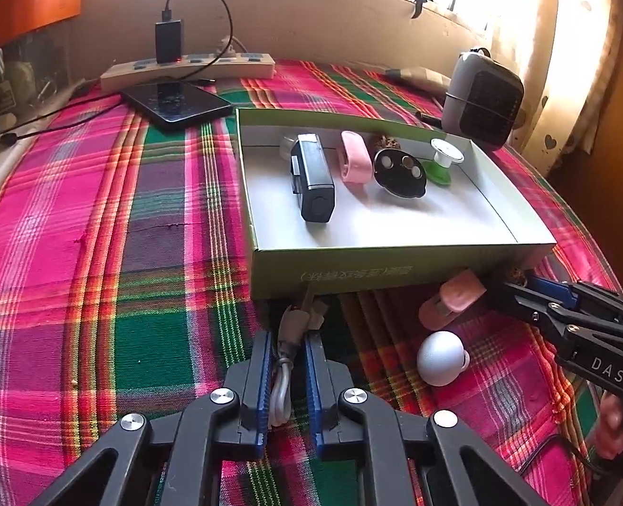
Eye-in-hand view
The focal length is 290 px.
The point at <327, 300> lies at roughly 6 in from the camera.
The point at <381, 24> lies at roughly 18 in from the camera.
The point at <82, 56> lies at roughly 12 in from the camera.
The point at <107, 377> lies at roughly 4 in from the camera.
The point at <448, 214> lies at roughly 9 in from the camera.
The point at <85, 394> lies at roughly 3 in from the camera.
